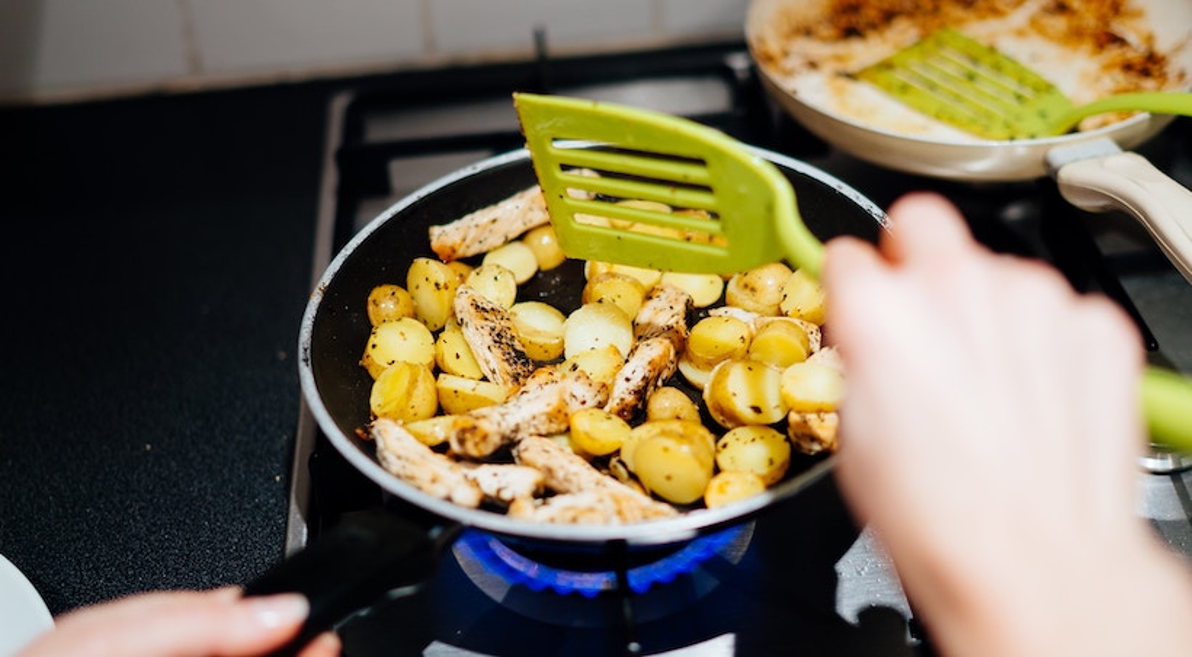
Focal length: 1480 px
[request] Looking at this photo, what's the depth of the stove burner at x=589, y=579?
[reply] 63.6 centimeters
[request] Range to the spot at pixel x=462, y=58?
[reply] 98.8 centimeters
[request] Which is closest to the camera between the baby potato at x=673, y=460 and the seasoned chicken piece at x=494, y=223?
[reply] the baby potato
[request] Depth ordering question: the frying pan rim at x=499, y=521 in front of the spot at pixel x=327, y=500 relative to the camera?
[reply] yes
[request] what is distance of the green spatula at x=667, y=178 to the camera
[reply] 61.8 centimeters
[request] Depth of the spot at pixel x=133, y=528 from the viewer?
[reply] 70.4 centimeters
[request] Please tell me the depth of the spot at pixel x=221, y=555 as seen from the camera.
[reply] 68.8 centimeters
